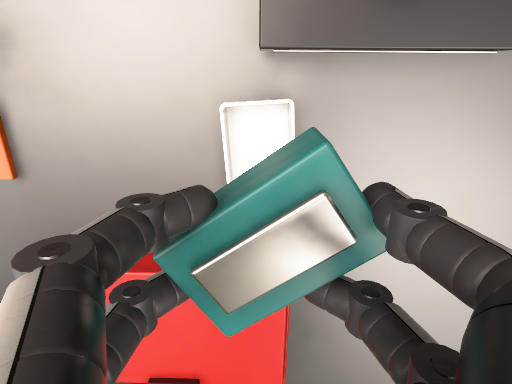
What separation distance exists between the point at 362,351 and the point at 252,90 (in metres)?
0.318

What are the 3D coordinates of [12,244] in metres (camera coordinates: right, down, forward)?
(-0.250, 0.054, 0.325)

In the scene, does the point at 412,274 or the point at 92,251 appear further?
the point at 412,274

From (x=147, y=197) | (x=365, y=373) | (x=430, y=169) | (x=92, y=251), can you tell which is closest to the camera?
(x=92, y=251)

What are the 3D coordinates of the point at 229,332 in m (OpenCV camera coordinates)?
(-0.011, 0.060, 0.134)

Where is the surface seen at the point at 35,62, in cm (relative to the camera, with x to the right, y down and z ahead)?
(-18.1, -10.6, 26.0)

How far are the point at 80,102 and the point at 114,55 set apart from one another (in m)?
0.051

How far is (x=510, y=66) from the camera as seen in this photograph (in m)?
0.254

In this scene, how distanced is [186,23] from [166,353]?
0.290 metres

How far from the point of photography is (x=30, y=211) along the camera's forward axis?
310 millimetres

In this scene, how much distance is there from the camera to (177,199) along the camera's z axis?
0.367ft

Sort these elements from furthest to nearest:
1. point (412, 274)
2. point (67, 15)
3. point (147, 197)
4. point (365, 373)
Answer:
point (365, 373) → point (412, 274) → point (67, 15) → point (147, 197)

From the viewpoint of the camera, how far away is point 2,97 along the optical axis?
0.271 metres

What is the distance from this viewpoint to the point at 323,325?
35.6 centimetres

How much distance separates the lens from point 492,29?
0.217 metres

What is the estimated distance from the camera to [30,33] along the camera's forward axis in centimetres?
25.2

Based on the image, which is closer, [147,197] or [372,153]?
[147,197]

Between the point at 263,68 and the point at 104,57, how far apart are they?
0.130 metres

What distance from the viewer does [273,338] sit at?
28.8 centimetres

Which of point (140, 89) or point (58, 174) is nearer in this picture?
point (140, 89)

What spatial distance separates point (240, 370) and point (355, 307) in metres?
0.233

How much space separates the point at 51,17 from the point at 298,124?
0.701ft

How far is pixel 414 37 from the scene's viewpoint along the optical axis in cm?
21.9
